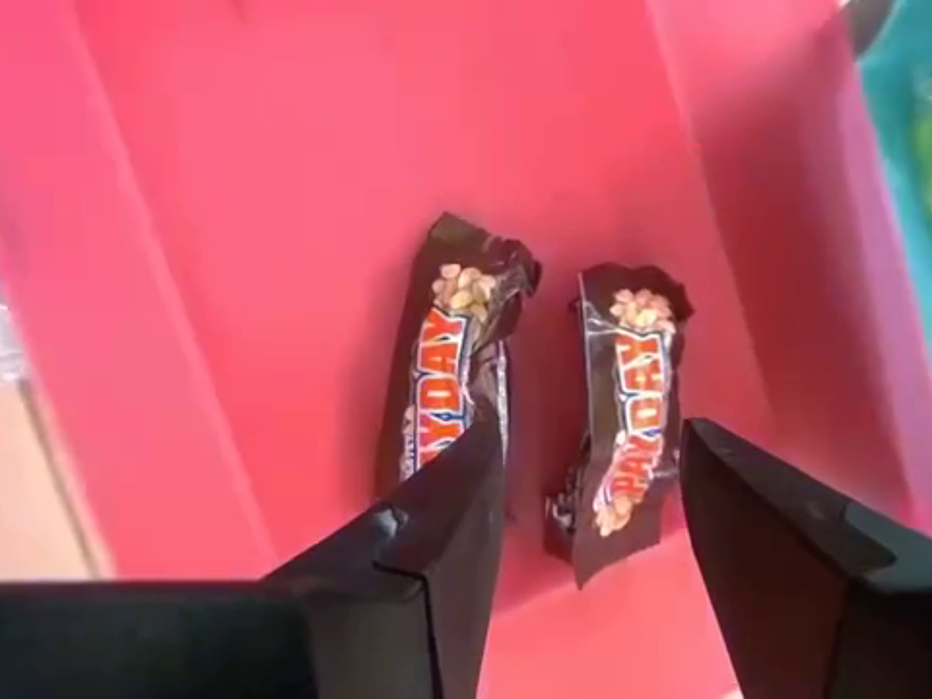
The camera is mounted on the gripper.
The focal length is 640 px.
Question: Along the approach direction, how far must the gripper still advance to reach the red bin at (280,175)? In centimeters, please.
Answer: Counting only the direction the gripper points, the red bin at (280,175) is ahead of the jaw tips by 9.2 cm.

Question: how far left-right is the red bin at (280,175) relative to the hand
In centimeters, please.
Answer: The off-center distance of the red bin at (280,175) from the gripper centerline is 8.9 cm to the left.

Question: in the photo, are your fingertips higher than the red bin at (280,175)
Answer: No.

